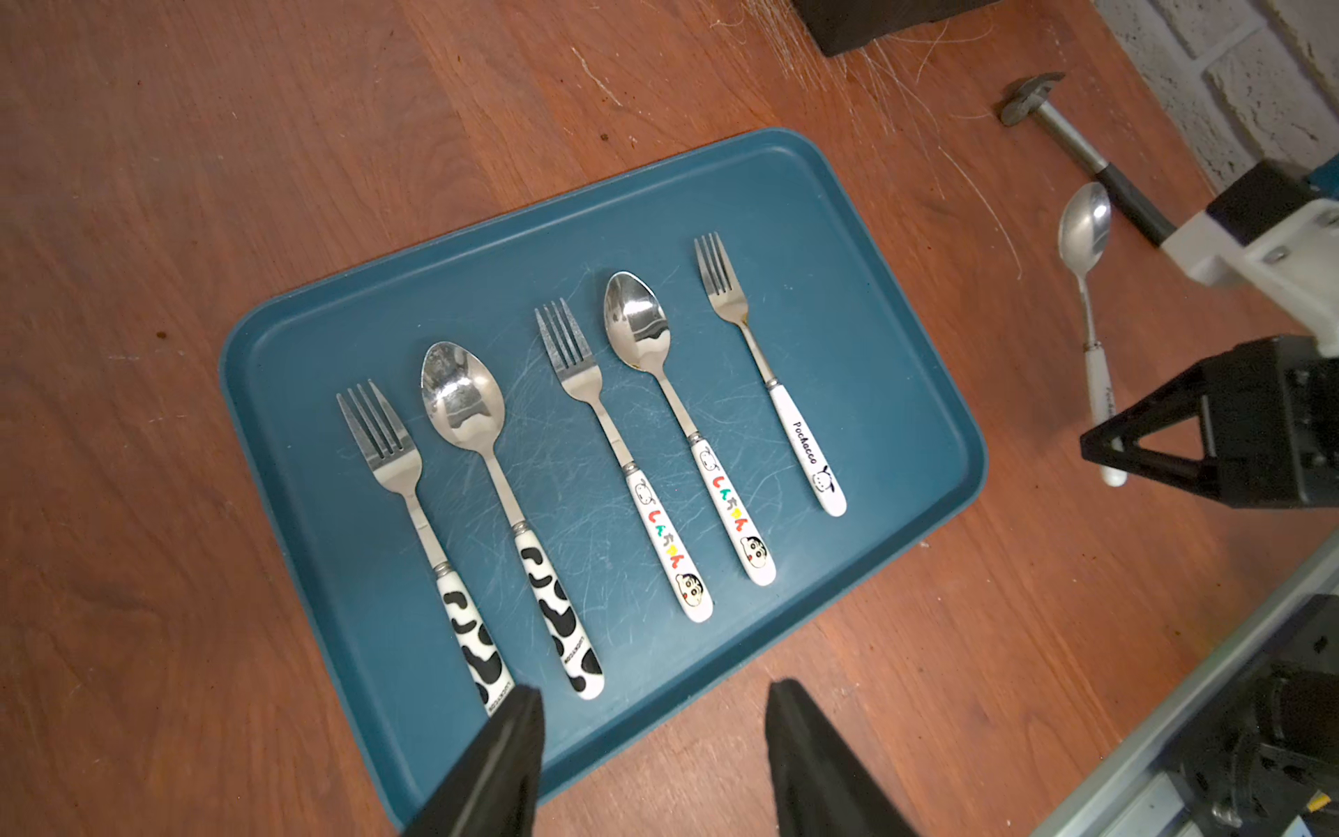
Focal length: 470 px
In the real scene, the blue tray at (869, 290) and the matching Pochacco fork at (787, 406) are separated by 10.7 cm, point to point.
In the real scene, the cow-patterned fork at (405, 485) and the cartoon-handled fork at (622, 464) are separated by 11.0 cm, point to point.
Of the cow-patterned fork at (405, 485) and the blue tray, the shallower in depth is the cow-patterned fork.
